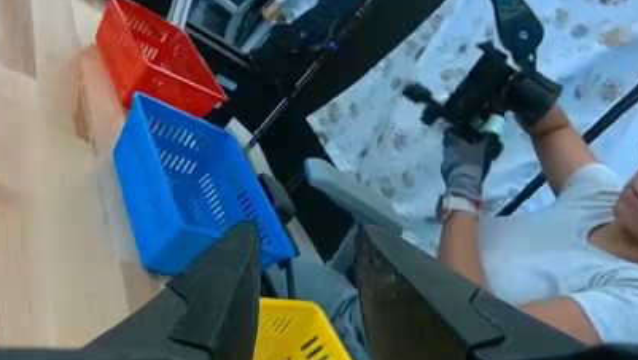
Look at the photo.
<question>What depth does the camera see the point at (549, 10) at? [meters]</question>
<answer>1.712</answer>
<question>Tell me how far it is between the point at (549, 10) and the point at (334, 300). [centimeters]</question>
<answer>155.3</answer>
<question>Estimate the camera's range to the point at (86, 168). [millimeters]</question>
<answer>388</answer>
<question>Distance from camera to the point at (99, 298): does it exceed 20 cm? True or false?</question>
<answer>true</answer>
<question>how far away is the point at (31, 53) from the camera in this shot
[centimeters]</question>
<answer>44.9</answer>
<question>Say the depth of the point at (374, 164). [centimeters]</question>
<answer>233.1</answer>
